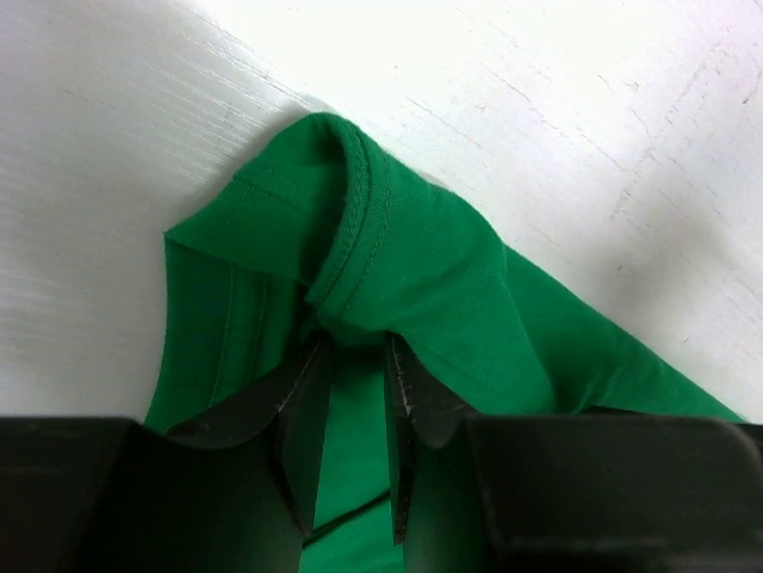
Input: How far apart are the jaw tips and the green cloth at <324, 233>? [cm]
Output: 4.2
